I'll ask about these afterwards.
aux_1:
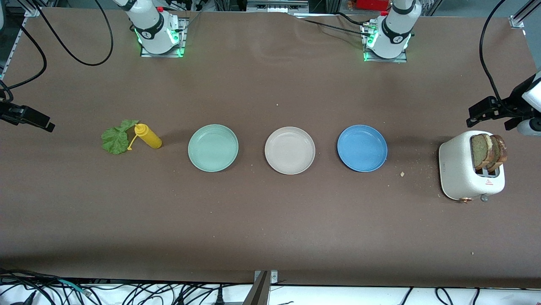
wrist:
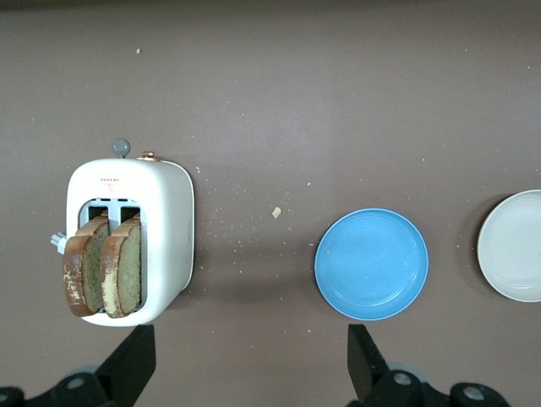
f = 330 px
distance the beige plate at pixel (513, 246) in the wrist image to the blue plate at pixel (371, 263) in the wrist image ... 25.4 cm
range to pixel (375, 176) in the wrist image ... 57.4 cm
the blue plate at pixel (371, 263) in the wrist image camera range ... 58.2 cm
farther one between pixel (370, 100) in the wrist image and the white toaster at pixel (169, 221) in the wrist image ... pixel (370, 100) in the wrist image
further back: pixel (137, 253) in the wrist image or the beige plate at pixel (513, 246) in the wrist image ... the beige plate at pixel (513, 246) in the wrist image
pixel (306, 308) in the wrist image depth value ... 59.4 cm
